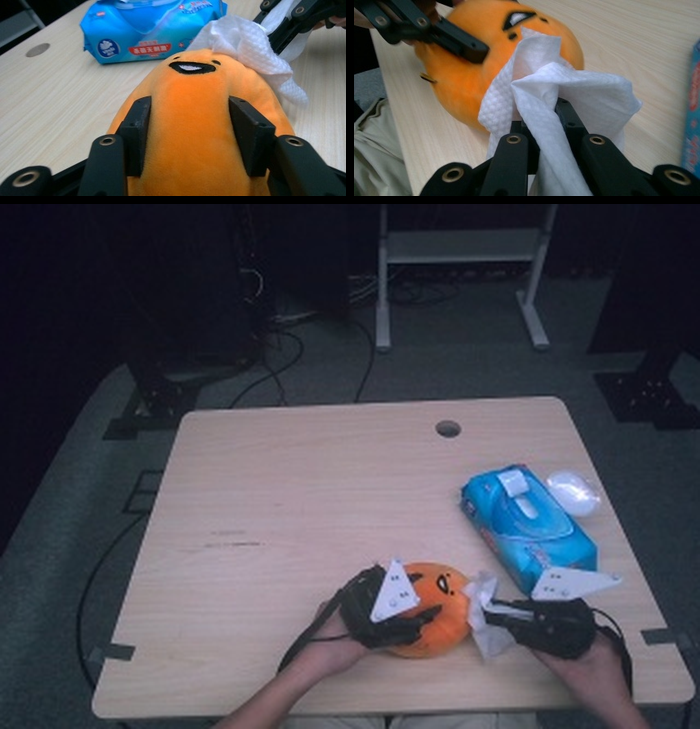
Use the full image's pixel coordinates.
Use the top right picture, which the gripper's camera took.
distance camera the toy at column 460, row 73
I need it in inches. Round it. Format: JSON
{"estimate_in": 5}
Give me the depth of the spot at column 605, row 54. I need it in inches. Round it. Format: JSON
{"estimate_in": 9}
The spot at column 529, row 118 or the spot at column 494, row 28: which one is farther away from the camera? Format: JSON
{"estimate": "spot at column 494, row 28"}
Now find how far the toy at column 460, row 73 is from the spot at column 505, row 42. I need it in inches. Round it. Format: JSON
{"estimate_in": 2}
Verify: the spot at column 675, row 133 has smaller depth from the camera than the spot at column 380, row 149. Format: JSON
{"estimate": true}
